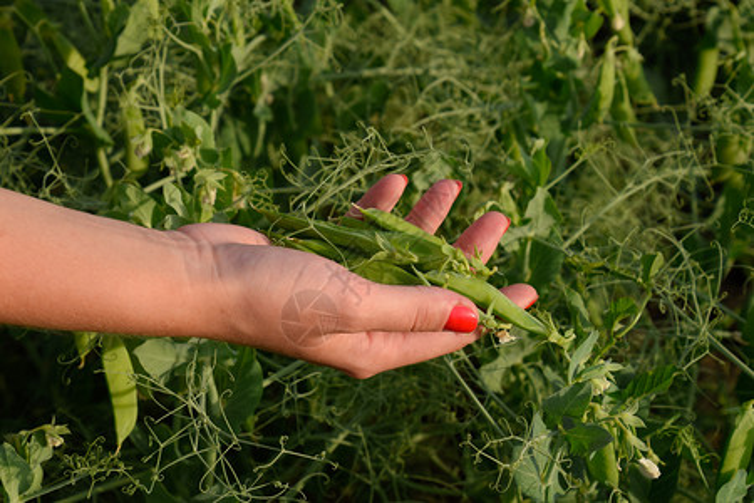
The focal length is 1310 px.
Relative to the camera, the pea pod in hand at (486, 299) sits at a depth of 665 millimetres.
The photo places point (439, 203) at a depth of 731 millimetres.
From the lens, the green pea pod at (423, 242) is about 678 millimetres away.
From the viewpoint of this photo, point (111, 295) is 620 millimetres away.
